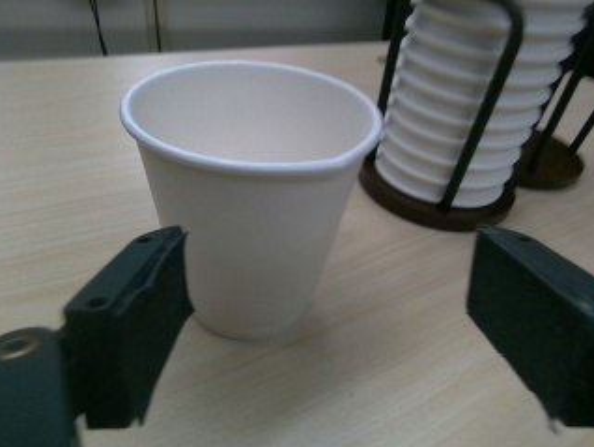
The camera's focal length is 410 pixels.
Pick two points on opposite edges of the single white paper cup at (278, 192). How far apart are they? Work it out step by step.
Actual size ~ 10.1 cm
Edge pixels: (229, 63), (315, 288)
Size in pixels = sqrt((315 - 229)**2 + (288 - 63)**2) = 241 px
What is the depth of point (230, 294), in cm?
15.2
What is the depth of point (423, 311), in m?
0.200
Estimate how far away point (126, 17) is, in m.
1.286
